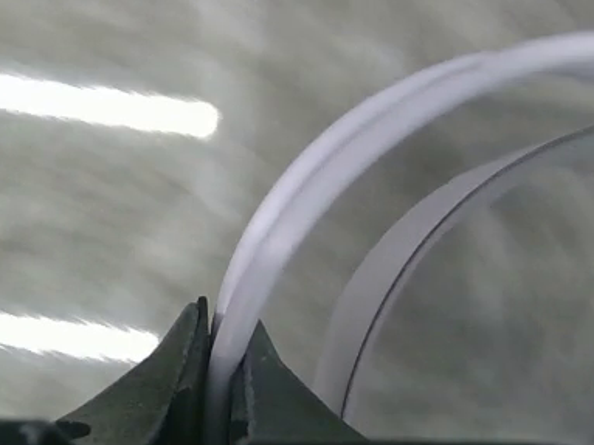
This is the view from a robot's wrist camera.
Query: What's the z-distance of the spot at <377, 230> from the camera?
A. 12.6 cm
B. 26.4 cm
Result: B.
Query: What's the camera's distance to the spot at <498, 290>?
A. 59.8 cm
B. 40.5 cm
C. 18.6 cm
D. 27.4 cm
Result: D.
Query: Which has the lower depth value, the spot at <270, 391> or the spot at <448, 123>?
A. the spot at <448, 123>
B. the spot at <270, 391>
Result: B.
